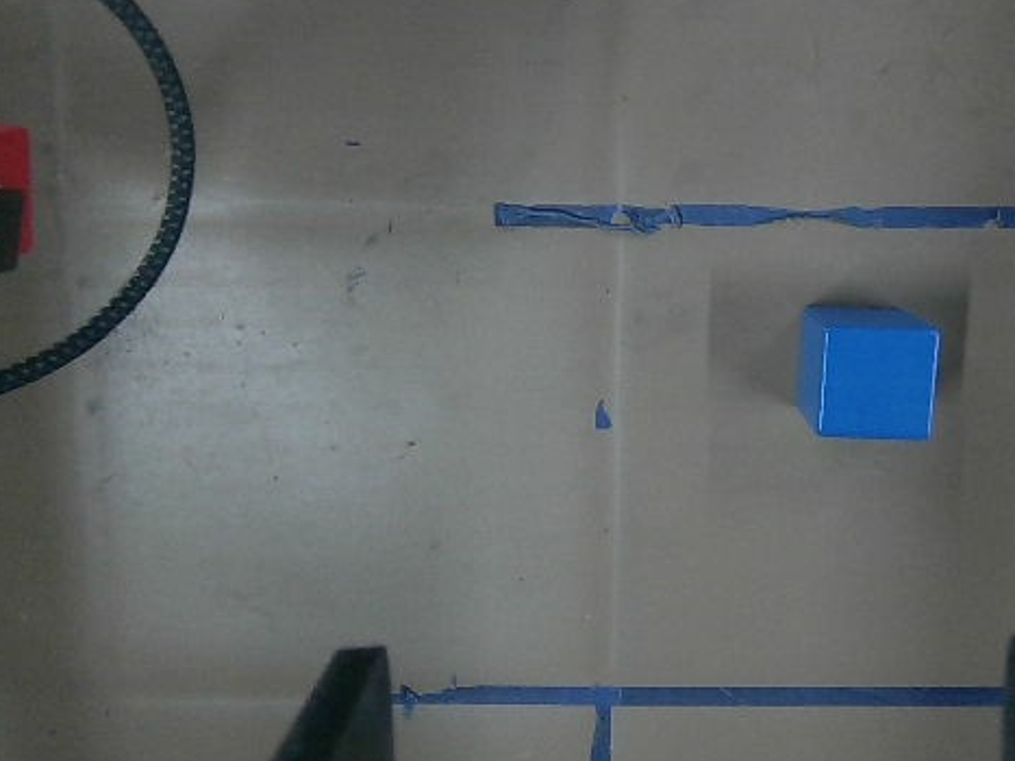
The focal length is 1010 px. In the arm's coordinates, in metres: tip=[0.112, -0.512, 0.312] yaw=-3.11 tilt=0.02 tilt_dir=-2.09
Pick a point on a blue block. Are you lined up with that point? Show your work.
Blue block: pixel (866, 383)
Spot straight below the gripper: (639, 361)
Offset right in the picture: about 0.093 m
Offset up in the picture: about -0.004 m
Picture right, in the arm's axes = (cos(yaw), sin(yaw)) = (cos(-3.11), sin(-3.11)) = (-1.000, -0.032)
Picture up, in the arm's axes = (-sin(yaw), cos(yaw)) = (0.032, -1.000)
Move = offset right * picture right + offset up * picture up = 0.093 * (-1.000, -0.032) + (-0.004) * (0.032, -1.000) = (-0.093, 0.001) m
Target = tip + move = (0.112, -0.512) + (-0.093, 0.001) = (0.019, -0.511) m
Length of the move = sqrt((-0.093)^2 + 0.001^2) = 0.093 m
Lined up (within 0.02 m)? 0.093 >= 0.02, so no
